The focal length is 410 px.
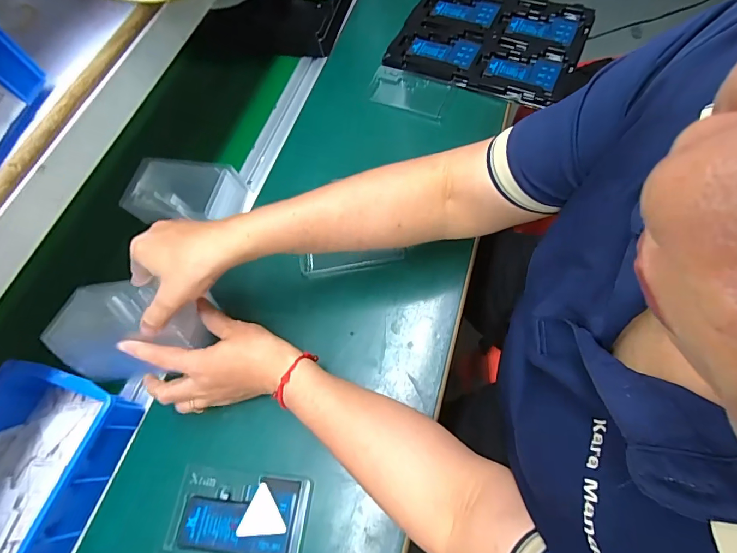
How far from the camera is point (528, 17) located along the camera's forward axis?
591mm

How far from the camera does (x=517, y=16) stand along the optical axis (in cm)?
59.8

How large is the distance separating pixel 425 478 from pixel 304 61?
0.61 metres

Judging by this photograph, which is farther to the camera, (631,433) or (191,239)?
(191,239)

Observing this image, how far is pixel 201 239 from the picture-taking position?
362mm

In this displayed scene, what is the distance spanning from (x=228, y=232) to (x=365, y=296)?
0.21 meters

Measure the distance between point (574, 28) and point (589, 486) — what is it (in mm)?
628

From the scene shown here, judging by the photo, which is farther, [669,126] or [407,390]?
[407,390]

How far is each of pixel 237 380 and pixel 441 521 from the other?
21.7 centimetres

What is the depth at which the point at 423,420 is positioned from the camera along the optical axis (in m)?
0.40

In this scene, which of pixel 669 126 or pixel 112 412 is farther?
pixel 112 412

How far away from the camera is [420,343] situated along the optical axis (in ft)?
1.50

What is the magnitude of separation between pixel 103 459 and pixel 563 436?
1.384ft

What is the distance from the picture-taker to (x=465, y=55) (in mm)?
583

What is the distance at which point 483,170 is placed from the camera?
0.34 m

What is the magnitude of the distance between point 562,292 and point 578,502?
12.7 cm

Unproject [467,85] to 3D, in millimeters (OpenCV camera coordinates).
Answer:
(145, -278, 568)

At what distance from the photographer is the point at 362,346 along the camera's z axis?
46.4cm

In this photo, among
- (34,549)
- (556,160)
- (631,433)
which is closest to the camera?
(631,433)

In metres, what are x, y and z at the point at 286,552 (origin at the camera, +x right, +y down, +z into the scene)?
(-0.072, 0.247, 0.401)

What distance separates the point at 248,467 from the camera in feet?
1.42

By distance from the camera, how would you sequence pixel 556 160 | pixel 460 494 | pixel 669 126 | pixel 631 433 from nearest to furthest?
pixel 631 433 < pixel 669 126 < pixel 556 160 < pixel 460 494

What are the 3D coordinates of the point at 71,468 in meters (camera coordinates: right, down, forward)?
(-0.265, 0.171, 0.414)
